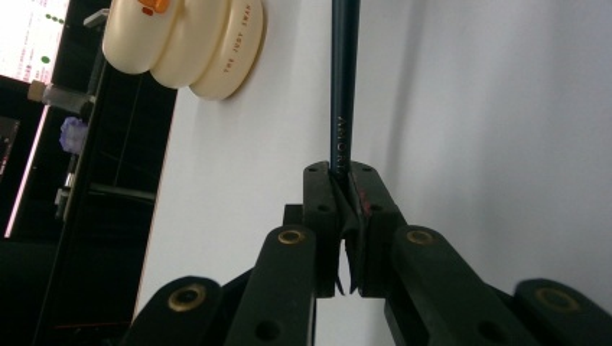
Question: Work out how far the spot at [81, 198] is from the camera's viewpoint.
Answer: 92.9 centimeters

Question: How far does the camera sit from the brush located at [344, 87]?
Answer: 7.7 centimeters

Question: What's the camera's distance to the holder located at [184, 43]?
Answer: 22.0 centimeters

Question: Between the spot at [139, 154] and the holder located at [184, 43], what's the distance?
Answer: 152.4 centimeters

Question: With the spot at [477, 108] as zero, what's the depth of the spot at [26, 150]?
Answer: 114.0 centimeters

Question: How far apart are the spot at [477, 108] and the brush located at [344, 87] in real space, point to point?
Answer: 5.9 centimeters

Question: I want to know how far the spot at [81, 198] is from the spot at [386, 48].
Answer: 106.5 centimeters

